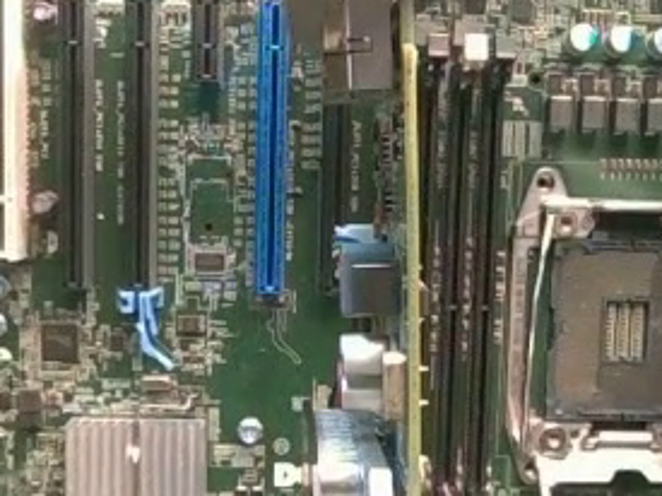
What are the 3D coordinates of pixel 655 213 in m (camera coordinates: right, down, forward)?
(0.104, -0.011, 0.306)

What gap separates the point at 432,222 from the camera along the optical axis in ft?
0.991

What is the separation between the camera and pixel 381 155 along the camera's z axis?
0.993 ft

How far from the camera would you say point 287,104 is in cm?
29.9

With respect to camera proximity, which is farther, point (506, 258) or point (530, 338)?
point (506, 258)

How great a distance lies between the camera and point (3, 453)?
0.303 meters

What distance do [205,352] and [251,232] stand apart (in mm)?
42

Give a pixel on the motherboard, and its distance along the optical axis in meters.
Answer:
(95,350), 0.303 meters

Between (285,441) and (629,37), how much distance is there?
0.553ft

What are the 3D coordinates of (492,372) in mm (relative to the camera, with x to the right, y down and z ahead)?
(52, 40, 307)

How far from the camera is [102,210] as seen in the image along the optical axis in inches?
11.82

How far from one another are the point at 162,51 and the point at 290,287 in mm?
84

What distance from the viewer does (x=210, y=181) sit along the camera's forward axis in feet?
0.990

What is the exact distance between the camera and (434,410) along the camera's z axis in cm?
30.6

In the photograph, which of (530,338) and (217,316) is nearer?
(530,338)

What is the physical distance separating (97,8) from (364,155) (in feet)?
0.312

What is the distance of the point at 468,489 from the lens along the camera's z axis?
308mm
